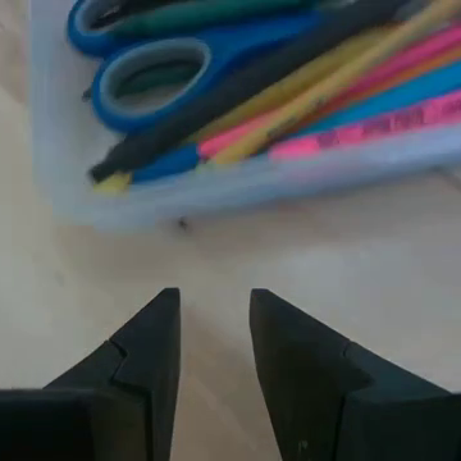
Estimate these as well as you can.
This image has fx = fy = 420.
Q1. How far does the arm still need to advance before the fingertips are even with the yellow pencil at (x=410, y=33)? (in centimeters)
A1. about 5.9 centimeters

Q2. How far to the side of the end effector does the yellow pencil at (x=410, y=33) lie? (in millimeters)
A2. 68 millimeters to the right

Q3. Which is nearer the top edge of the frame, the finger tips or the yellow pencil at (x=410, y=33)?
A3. the yellow pencil at (x=410, y=33)

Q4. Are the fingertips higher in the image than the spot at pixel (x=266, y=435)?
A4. yes

